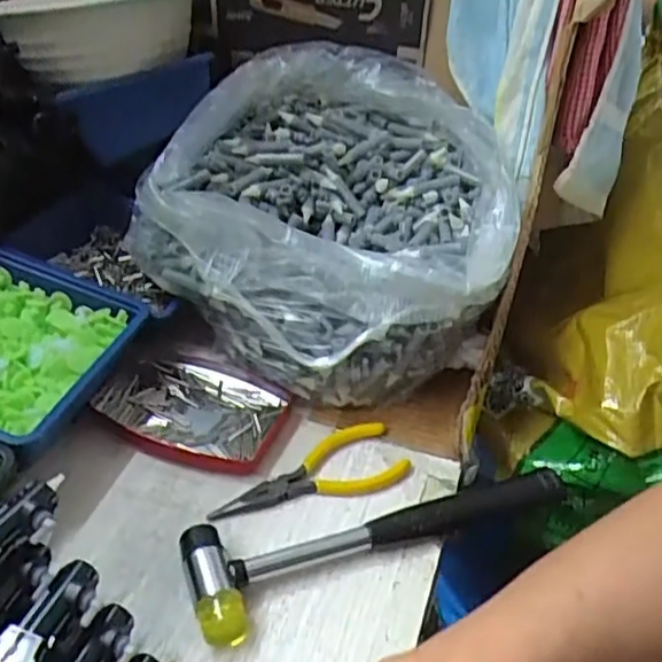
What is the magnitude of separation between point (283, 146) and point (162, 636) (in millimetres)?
379

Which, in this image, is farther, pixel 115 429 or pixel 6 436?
pixel 115 429

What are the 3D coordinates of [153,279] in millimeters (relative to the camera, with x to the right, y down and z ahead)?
(-129, -38, 521)

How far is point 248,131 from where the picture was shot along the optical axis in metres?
0.61

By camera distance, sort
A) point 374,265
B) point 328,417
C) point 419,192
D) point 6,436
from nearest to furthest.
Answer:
point 6,436
point 374,265
point 328,417
point 419,192

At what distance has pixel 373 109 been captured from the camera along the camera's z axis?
0.60 metres

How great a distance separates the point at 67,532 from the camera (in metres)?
0.42

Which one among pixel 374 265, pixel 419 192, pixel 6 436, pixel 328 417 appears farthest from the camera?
pixel 419 192

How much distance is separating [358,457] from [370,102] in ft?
0.99

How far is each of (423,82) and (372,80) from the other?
0.05m

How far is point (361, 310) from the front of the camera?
1.502ft

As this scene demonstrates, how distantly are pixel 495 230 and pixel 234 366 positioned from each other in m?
0.20

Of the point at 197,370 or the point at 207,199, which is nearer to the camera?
the point at 207,199

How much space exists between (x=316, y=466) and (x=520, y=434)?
17.4 centimetres

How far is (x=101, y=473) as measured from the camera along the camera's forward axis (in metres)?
0.45

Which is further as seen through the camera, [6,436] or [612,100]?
[612,100]

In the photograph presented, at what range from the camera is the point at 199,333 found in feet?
1.79

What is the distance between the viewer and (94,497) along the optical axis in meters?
0.44

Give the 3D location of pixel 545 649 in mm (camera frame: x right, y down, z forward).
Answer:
(84, 125, 283)

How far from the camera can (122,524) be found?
1.393ft

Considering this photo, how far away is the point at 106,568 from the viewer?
1.308 feet

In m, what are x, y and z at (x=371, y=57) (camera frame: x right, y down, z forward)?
(0.033, -0.228, 0.596)

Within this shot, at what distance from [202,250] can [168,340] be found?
0.276 ft
